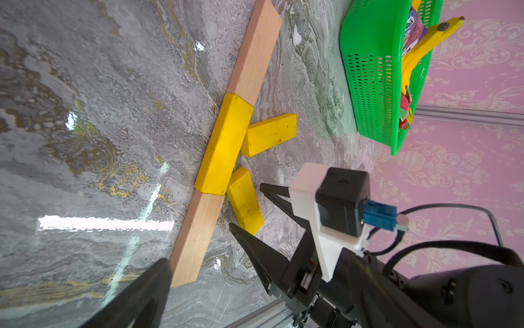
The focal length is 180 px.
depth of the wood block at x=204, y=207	17.7 cm.
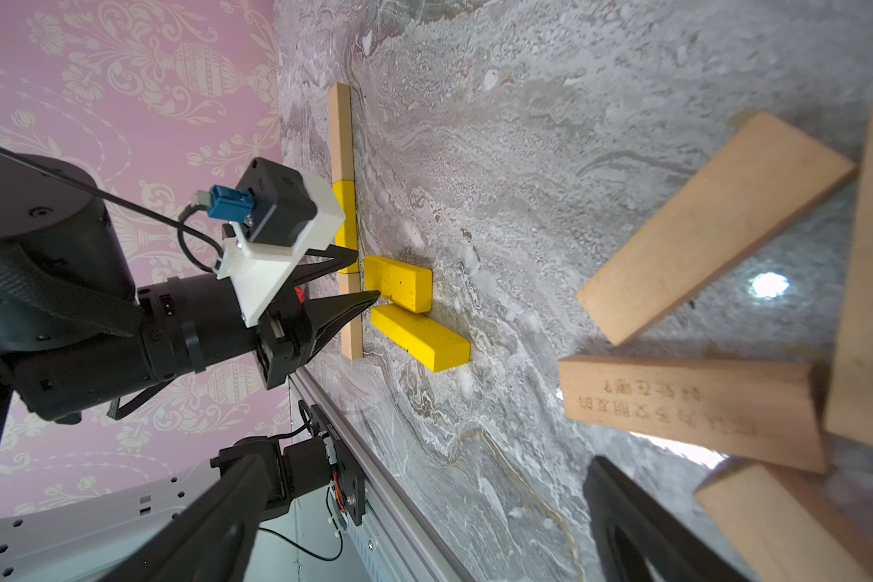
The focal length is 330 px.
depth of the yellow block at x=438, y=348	20.4 cm.
